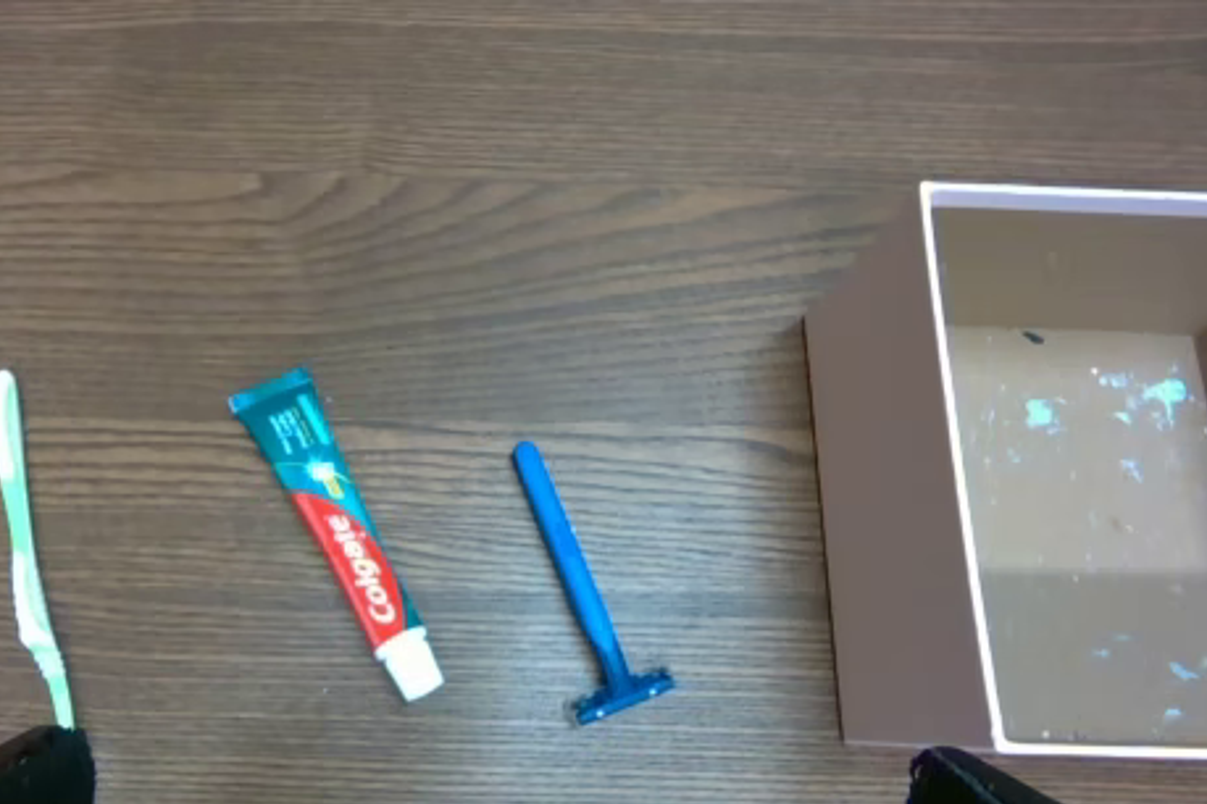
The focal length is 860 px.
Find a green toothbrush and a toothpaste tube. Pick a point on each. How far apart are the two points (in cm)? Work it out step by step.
Green toothbrush: pixel (3, 392), depth ≈ 35.2 cm
Toothpaste tube: pixel (277, 408), depth ≈ 35.2 cm
Difference across the image ≈ 11.4 cm
Depth difference = 35.2 − 35.2 = 0.0 cm
Straight-line distance = √(difference across the image² + depth difference²) = √(11.4² + 0.0²) = 11.4 cm
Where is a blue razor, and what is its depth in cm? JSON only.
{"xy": [629, 687], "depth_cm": 32.9}
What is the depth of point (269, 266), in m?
0.38
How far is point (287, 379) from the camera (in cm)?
36.0
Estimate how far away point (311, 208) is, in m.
0.39
